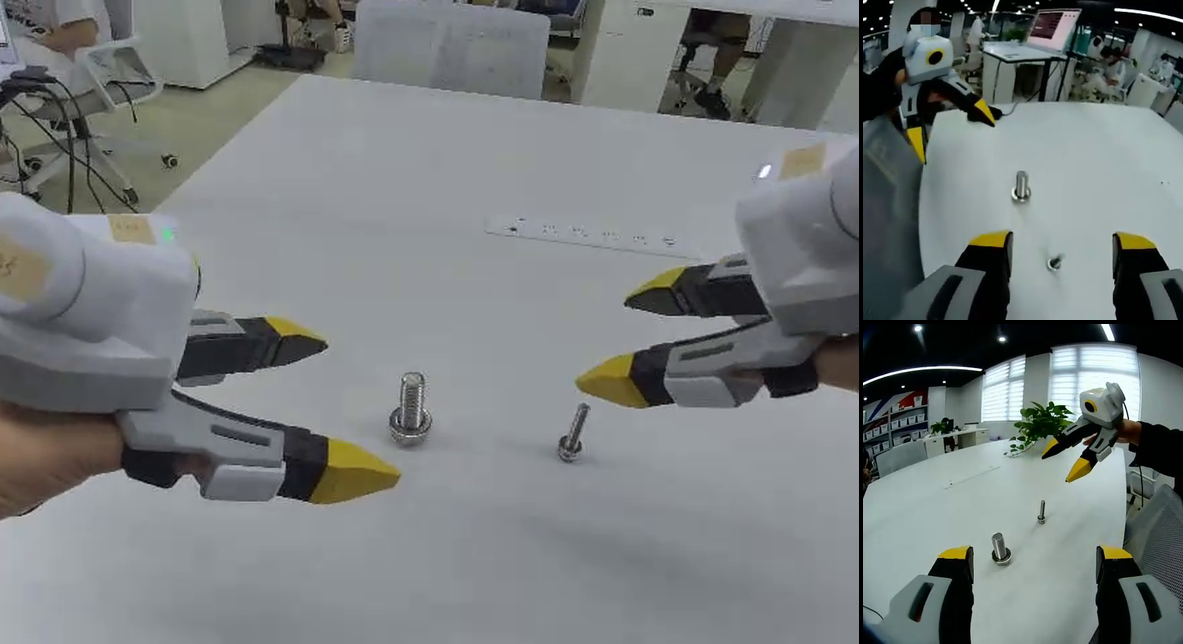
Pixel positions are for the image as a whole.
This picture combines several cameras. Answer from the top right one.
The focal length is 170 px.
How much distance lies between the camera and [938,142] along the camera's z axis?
415mm

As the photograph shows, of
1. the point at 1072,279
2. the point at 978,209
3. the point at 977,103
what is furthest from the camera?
the point at 978,209

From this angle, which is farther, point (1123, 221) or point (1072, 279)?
point (1123, 221)

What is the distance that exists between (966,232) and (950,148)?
8.86 inches

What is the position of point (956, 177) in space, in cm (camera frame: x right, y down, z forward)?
(-14.1, 3.5, 33.4)

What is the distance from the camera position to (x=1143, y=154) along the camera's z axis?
0.440 metres

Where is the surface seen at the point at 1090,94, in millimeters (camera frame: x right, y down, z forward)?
(915, -940, 2104)

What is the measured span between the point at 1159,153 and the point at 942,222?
66.9 centimetres

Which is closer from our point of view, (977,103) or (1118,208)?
(977,103)

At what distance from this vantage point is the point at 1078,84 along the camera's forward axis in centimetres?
210.5

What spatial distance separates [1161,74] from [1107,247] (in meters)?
4.101

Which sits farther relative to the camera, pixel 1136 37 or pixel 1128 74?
pixel 1136 37

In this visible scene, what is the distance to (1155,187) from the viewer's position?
33.6 cm

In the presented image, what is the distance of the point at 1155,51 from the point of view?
2822 mm

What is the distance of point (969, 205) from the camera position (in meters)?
0.289

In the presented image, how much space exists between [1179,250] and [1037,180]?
36.2cm

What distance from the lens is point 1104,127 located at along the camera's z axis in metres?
0.538

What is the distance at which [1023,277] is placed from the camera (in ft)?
0.659

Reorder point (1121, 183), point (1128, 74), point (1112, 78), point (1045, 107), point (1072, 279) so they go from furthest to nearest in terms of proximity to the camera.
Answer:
point (1128, 74)
point (1112, 78)
point (1045, 107)
point (1121, 183)
point (1072, 279)

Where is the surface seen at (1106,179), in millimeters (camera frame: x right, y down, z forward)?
(193, 47, 353)

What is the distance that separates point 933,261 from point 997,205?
0.158 meters

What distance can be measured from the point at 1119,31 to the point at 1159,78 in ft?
6.225

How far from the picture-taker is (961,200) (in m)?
0.295
